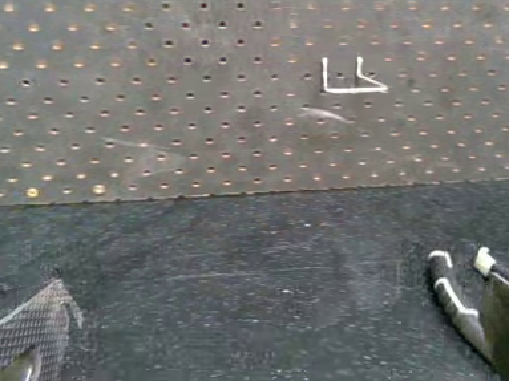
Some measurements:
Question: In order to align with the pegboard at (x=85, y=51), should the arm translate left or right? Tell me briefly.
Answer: Hmm, left.

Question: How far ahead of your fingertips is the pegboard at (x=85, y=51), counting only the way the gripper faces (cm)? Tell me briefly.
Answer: Approx. 22.2 cm.

